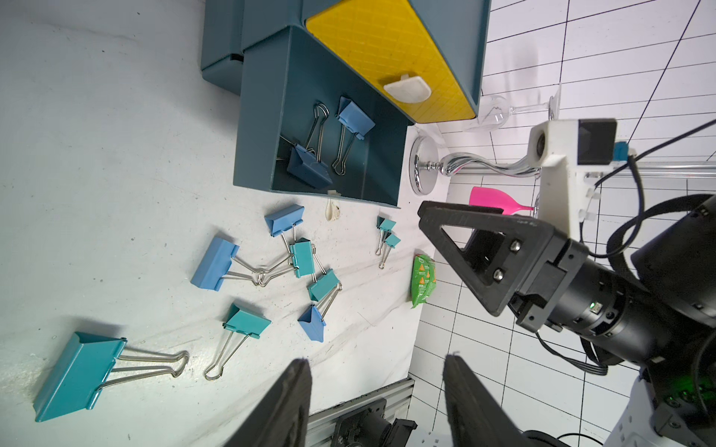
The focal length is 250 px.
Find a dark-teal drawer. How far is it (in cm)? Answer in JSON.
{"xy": [274, 87], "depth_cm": 17.9}
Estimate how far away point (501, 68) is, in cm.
56.4
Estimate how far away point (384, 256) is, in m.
0.59
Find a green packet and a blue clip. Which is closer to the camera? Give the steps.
Green packet: pixel (423, 283), depth ≈ 71.5 cm
Blue clip: pixel (214, 264), depth ≈ 27.0 cm
Comparison: 27.0 < 71.5
Answer: blue clip
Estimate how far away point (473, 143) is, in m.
0.84
